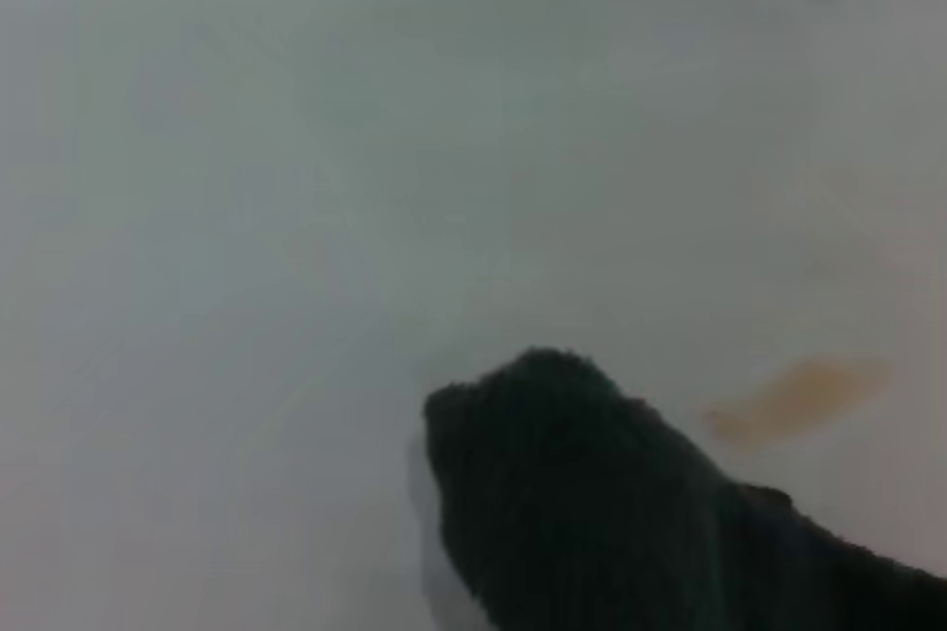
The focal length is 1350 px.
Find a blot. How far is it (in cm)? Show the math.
Pixel: (816, 391)
Edge pixels: (723, 438), (876, 361)
Apparent size = √((876 − 723)² + (438 − 361)²) = 171 px
Physical size ≈ 2.9 cm
Distance from the camera = focal length × physical size ÷ apparent size = 1350 × 2.9 ÷ 171 = 22.9 cm
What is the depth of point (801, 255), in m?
0.247
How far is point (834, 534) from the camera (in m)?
0.218
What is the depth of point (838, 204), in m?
0.252
